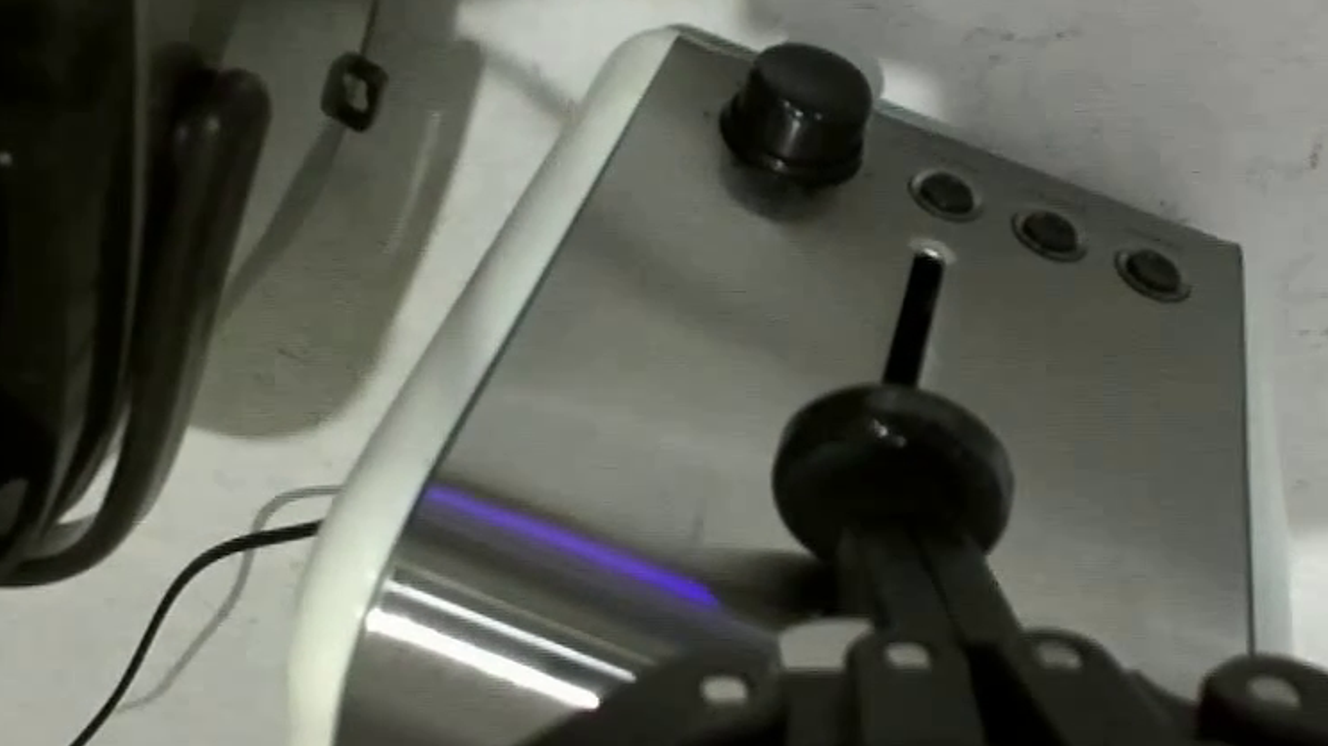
Prompt: Would you mind estimating how wide the round black knob near (x=793, y=122) is?
A: 2.5 cm
B: 5.2 cm
C: 0.6 cm
D: 1.2 cm
Response: A

Prompt: Estimate the distance from the camera to the round black knob near (x=793, y=122).
A: 45.9 cm
B: 84.4 cm
C: 24.9 cm
Response: C

